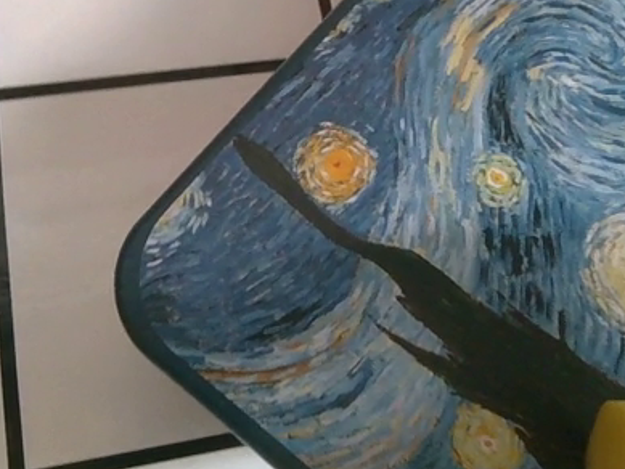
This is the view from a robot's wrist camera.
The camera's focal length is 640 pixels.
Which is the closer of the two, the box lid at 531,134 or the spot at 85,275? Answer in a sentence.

Comparing how far the box lid at 531,134 and the spot at 85,275 are from the camera, the nearer is the box lid at 531,134.

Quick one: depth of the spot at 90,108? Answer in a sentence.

The z-distance from the camera to the spot at 90,108 is 17.1 cm.

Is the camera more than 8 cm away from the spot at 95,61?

Yes.

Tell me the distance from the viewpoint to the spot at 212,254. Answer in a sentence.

As far as I can tell, the spot at 212,254 is 9.8 cm from the camera.

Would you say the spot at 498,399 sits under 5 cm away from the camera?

No.

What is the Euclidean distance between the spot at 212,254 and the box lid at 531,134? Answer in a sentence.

Measured point to point, the spot at 212,254 and the box lid at 531,134 are 5.9 cm apart.

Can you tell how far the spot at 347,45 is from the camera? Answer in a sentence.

The spot at 347,45 lies at roughly 11.1 cm from the camera.

